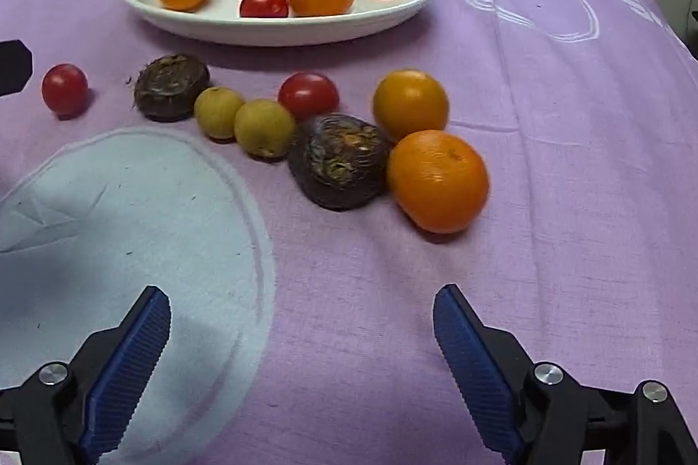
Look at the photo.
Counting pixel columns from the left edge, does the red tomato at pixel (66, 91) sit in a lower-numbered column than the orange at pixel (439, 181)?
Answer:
yes
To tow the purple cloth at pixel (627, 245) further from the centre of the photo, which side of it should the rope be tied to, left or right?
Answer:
right
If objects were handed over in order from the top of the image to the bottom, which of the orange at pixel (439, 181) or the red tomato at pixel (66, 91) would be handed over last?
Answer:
the orange
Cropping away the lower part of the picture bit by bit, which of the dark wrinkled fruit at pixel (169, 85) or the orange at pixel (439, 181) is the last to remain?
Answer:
the dark wrinkled fruit
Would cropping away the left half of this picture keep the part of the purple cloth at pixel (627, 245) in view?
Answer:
yes
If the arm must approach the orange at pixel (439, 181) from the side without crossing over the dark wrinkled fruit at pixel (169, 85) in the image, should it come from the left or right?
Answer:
right
